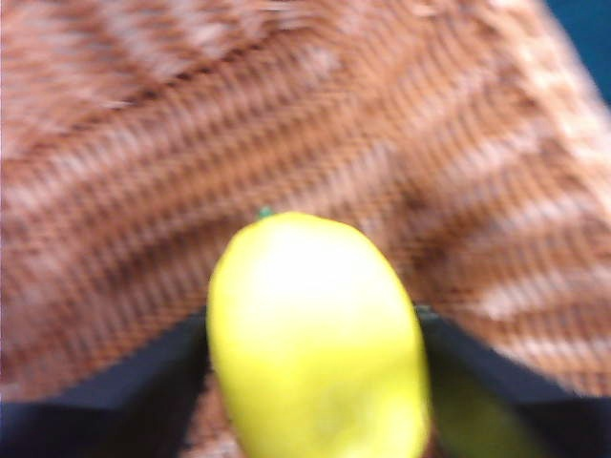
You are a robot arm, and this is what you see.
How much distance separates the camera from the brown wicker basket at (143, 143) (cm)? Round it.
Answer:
16 cm.
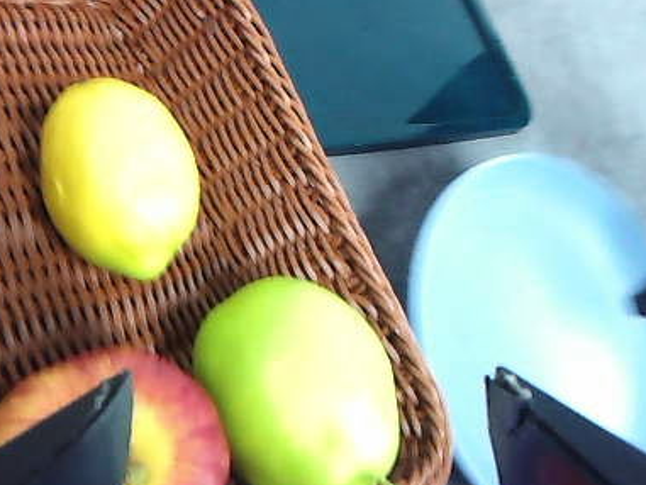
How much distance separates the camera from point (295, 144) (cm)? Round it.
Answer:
33 cm.
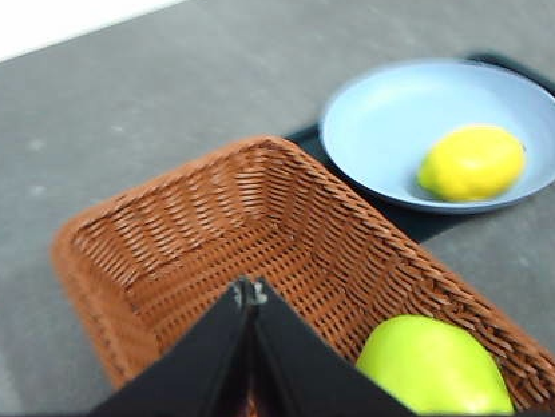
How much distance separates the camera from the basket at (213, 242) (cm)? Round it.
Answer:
47 cm.
